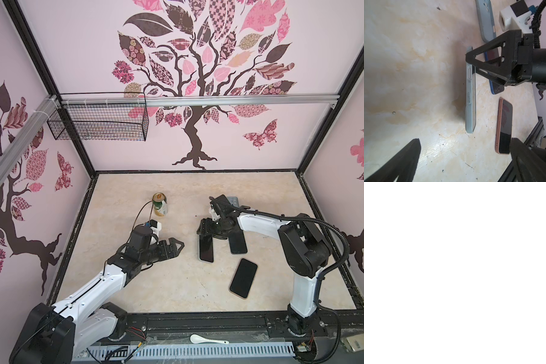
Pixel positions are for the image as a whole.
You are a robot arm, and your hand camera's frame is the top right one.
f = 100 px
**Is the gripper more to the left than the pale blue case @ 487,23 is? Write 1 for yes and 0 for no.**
1

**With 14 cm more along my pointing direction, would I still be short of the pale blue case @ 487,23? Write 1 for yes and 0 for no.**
1

